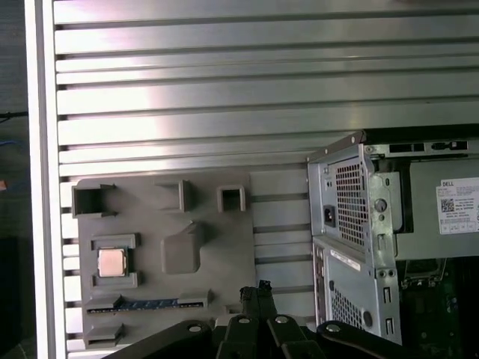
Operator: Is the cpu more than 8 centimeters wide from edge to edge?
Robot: No
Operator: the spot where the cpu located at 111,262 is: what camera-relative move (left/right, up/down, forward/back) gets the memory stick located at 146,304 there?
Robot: Left 4.2 centimeters; up 5.1 centimeters; back 0.2 centimeters
